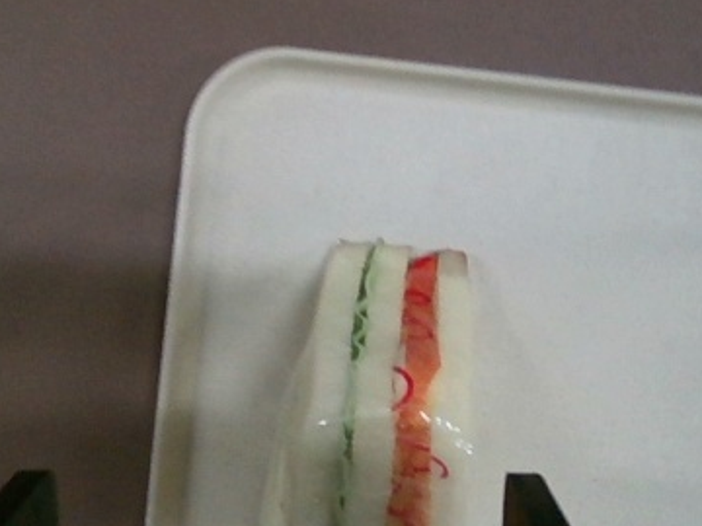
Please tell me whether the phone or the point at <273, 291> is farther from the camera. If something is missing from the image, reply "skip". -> skip
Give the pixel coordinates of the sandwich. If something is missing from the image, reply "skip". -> <377, 466>
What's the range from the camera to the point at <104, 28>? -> approximately 272 millimeters
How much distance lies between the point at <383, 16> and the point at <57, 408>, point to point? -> approximately 188 millimeters
